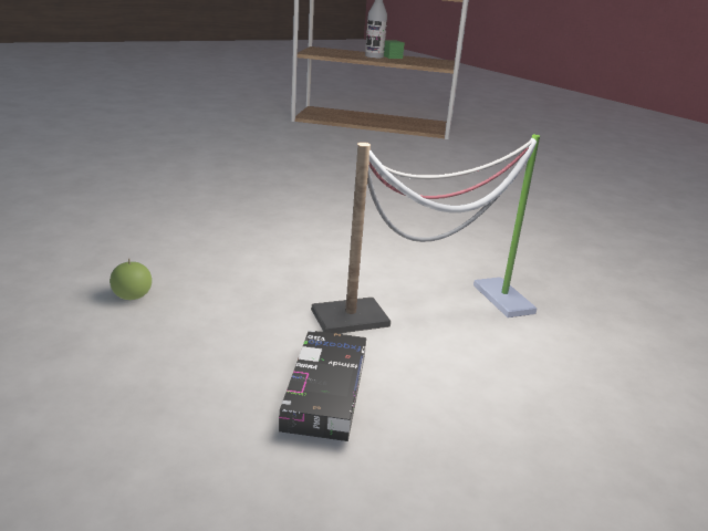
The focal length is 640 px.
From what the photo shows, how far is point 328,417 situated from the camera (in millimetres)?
769

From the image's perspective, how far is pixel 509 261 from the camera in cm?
110.2

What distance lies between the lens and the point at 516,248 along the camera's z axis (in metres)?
1.089

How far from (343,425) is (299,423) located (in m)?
0.055

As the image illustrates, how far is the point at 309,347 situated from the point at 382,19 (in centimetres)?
153.3

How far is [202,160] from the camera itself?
1.738m

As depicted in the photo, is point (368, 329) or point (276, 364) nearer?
point (276, 364)

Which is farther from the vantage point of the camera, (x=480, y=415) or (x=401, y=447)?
(x=480, y=415)

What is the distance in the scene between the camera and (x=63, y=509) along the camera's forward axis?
66.0 cm

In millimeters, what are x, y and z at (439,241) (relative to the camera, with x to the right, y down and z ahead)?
(183, -51, 1357)

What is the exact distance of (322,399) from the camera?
2.612 ft

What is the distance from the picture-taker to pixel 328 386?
0.821m

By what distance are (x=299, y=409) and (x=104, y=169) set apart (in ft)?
3.600

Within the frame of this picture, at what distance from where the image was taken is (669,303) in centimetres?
117.5

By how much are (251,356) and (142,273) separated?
24.7cm

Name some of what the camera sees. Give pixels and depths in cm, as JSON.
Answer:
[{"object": "box", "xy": [323, 386], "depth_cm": 82.1}]

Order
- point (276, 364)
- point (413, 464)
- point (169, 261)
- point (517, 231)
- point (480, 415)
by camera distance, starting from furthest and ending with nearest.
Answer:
1. point (169, 261)
2. point (517, 231)
3. point (276, 364)
4. point (480, 415)
5. point (413, 464)

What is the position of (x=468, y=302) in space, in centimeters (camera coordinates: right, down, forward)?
(20.2, 6.6, 112.3)
